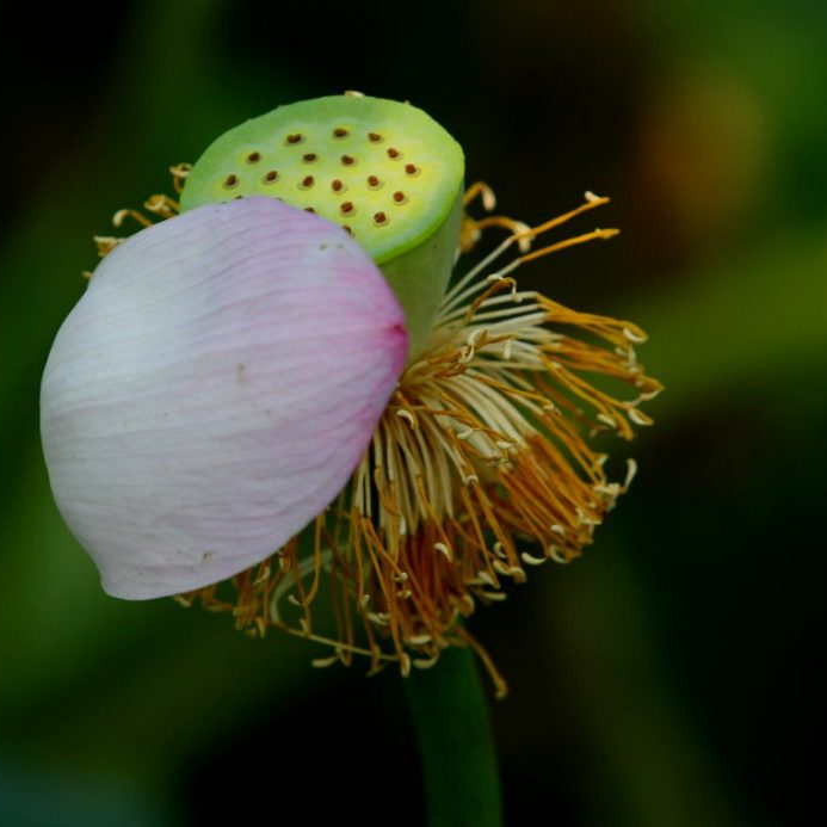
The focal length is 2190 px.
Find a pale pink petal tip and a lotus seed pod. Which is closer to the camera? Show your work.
Pale pink petal tip: at (215, 390), depth ≈ 27.5 cm
Lotus seed pod: at (355, 184), depth ≈ 30.7 cm
Depths: 27.5 < 30.7
Closer: pale pink petal tip
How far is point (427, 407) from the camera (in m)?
0.323
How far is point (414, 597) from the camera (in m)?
0.320
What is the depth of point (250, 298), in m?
0.277
